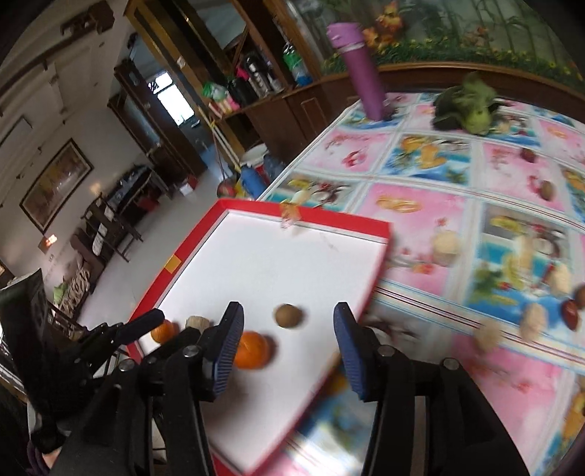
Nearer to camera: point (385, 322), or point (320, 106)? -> point (385, 322)
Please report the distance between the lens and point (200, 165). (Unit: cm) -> ~337.0 cm
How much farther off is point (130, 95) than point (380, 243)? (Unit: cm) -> ~207.6 cm
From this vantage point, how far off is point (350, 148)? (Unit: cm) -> ~36.1 cm
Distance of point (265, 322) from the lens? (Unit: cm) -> ~19.8 cm
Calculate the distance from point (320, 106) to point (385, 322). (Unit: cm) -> ~142.1 cm
